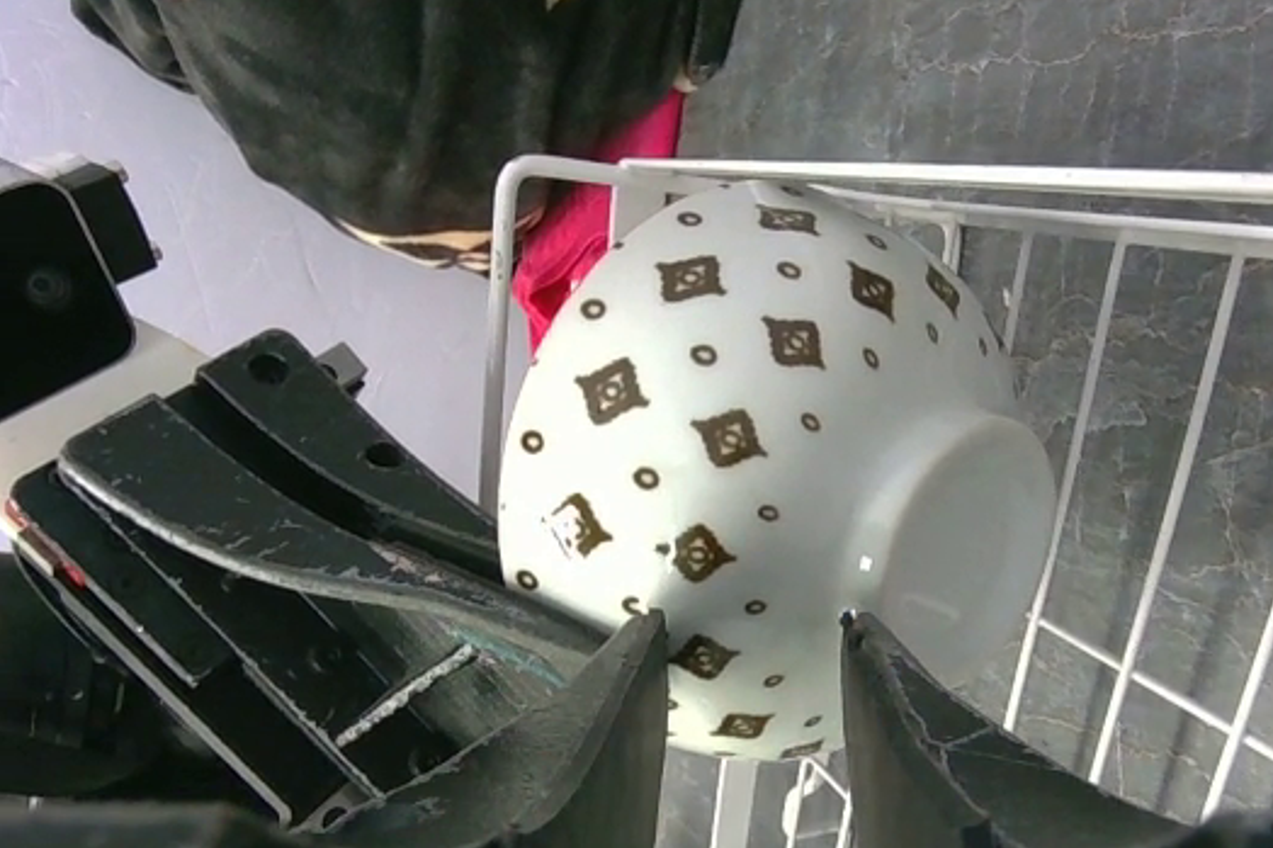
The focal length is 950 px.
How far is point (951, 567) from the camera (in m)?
0.154
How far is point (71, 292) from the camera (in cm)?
19.3
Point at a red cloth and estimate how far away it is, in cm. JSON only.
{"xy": [567, 241], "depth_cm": 54.9}
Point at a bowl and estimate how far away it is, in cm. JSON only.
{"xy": [768, 441], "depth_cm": 14.3}
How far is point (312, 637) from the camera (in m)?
0.190
